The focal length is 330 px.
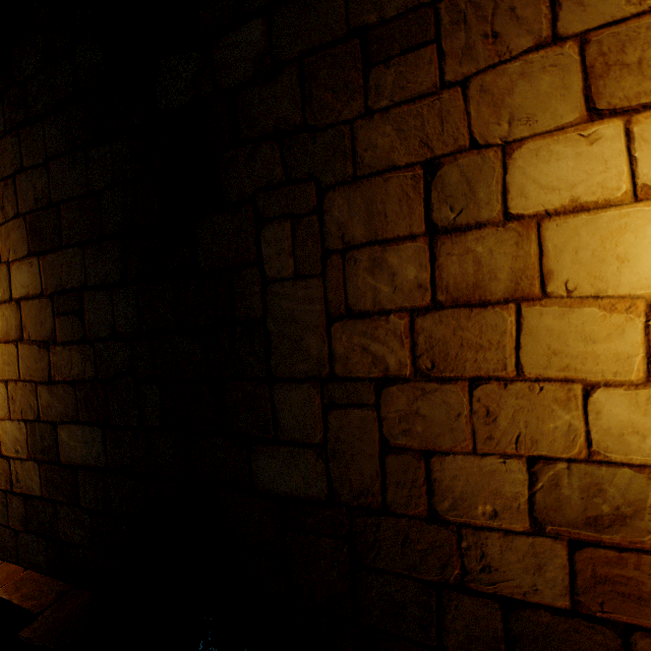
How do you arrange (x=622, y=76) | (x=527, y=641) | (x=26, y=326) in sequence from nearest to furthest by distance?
(x=622, y=76) → (x=527, y=641) → (x=26, y=326)

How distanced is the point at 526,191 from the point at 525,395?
85 centimetres

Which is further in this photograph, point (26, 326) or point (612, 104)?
point (26, 326)

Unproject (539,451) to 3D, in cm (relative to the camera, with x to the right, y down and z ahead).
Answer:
(91, 53, 138)

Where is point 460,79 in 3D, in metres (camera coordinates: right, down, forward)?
(0.59, -1.07, 1.42)

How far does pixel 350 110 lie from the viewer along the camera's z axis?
162 cm

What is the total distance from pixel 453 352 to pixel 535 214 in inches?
26.1

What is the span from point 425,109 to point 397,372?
1.22m

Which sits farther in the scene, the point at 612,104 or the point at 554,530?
the point at 554,530

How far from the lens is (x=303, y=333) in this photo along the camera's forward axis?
5.79 ft

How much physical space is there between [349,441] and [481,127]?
5.18ft

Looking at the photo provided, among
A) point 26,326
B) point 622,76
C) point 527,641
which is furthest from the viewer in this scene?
point 26,326

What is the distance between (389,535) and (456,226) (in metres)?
1.54

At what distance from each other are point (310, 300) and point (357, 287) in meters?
0.27

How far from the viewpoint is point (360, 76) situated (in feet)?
5.23

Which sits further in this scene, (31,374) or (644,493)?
(31,374)

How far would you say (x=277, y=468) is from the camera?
1855mm

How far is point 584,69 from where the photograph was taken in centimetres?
126

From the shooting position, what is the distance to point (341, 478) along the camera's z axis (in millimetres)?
1717

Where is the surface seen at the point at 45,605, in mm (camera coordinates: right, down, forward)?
(-2110, 2110, 2451)

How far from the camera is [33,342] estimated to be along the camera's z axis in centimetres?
264

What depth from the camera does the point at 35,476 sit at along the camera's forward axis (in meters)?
2.73

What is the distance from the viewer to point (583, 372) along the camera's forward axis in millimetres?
1308
